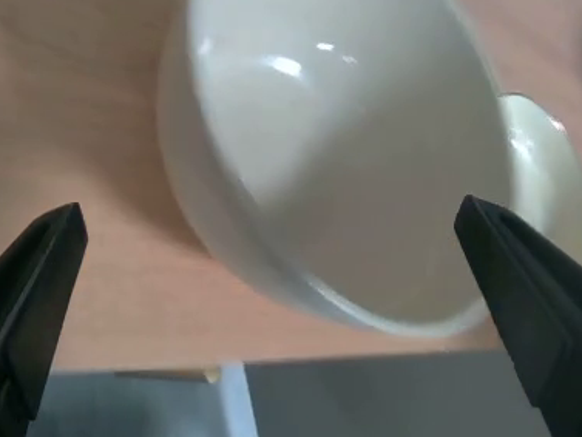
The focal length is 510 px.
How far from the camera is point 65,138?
15.9 cm

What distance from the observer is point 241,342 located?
0.610 feet

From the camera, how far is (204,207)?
140mm

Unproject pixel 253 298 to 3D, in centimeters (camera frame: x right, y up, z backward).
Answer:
(-1.5, -3.1, -19.5)

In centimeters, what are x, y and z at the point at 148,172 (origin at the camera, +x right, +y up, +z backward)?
(-5.1, 1.7, -17.7)

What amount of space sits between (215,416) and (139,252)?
3.099 feet

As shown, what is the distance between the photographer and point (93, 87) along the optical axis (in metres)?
0.171

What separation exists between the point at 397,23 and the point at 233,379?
959 millimetres

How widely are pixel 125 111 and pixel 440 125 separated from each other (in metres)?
0.125

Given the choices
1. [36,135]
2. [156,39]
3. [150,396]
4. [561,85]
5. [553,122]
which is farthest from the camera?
[150,396]

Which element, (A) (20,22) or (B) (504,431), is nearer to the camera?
(A) (20,22)

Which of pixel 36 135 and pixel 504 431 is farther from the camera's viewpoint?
pixel 504 431

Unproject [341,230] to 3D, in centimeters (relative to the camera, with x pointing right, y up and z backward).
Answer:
(2.0, -0.5, -20.8)

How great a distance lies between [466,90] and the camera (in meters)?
0.211

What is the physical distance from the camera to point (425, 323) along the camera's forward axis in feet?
0.503

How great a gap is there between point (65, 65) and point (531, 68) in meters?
0.411

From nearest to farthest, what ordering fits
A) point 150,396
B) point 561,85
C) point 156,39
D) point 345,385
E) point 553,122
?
point 156,39 → point 553,122 → point 561,85 → point 345,385 → point 150,396

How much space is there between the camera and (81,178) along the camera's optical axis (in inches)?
6.26

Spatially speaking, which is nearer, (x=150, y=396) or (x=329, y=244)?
(x=329, y=244)

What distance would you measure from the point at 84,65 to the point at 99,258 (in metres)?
0.069

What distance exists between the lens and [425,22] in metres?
0.207

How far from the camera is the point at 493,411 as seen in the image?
593mm

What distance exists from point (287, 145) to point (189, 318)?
84 mm
